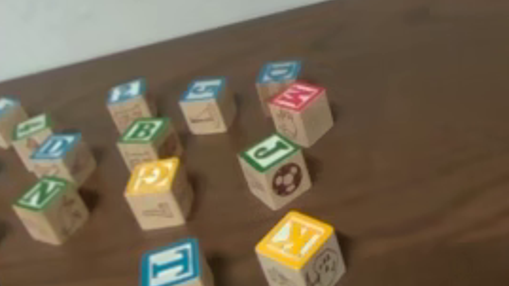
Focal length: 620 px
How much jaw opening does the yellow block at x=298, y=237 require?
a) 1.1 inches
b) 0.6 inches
a) 1.1 inches
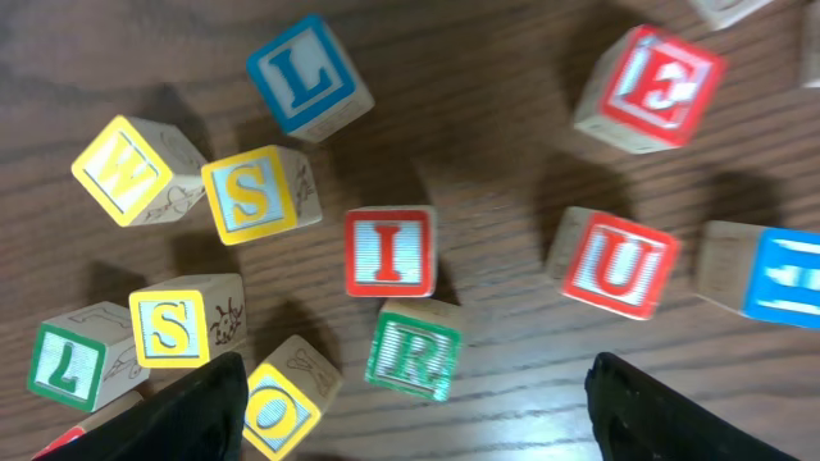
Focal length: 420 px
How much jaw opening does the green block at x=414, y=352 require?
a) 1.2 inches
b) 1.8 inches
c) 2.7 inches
a) 1.2 inches
